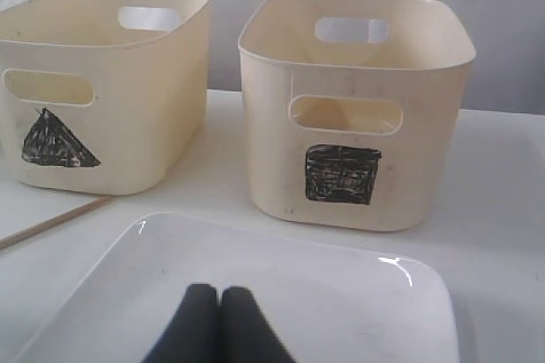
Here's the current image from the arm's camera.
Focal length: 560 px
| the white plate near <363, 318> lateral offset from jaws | right by 10cm |
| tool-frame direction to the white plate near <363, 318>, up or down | down |
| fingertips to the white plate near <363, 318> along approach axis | 21cm |
